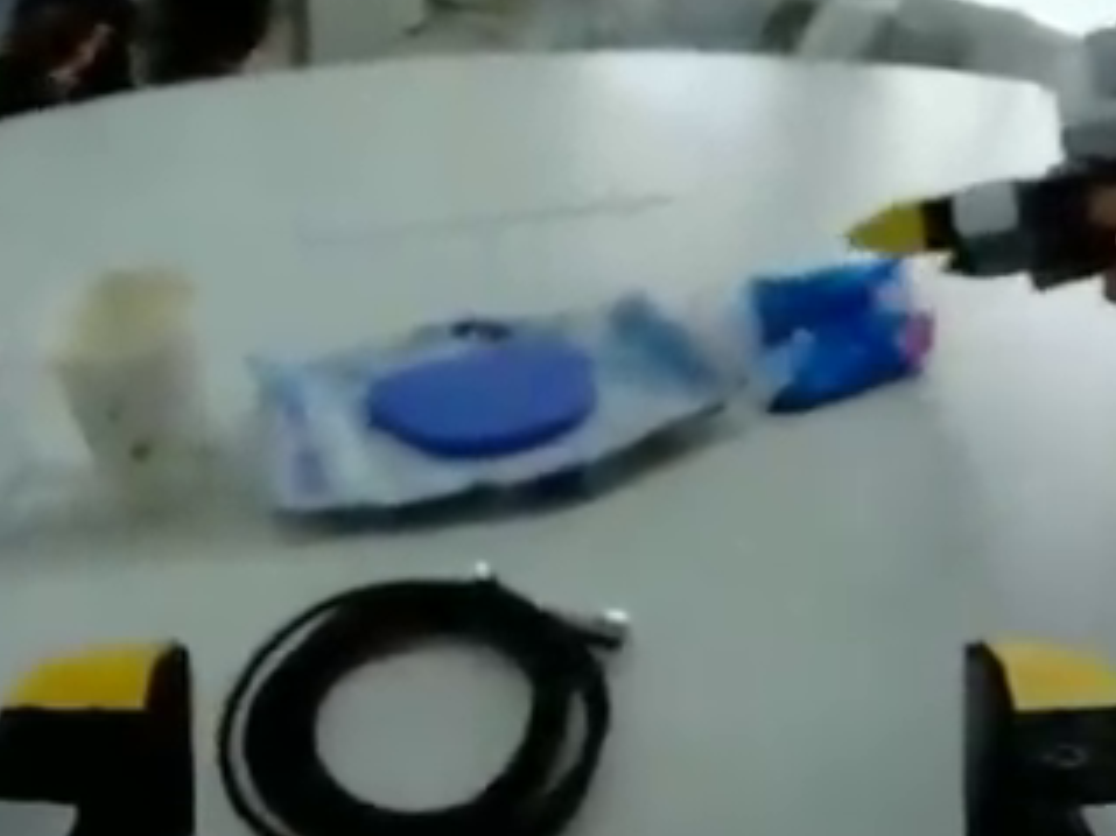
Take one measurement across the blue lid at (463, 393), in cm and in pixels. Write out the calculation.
True size ≈ 10.3 cm
Opposite edges: (369, 393), (596, 393)
Size in the image = 596 - 369 = 227 px
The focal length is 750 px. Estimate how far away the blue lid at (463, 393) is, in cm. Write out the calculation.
Distance from the camera = focal length · true size / size in the image = 750 · 10.3 / 227 = 34.0 cm
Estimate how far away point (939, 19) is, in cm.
234.9
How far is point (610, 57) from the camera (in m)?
1.116
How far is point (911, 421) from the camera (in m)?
0.356
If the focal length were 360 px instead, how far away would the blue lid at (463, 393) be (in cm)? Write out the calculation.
Distance from the camera = focal length · true size / size in the image = 360 · 10.3 / 227 = 16.3 cm
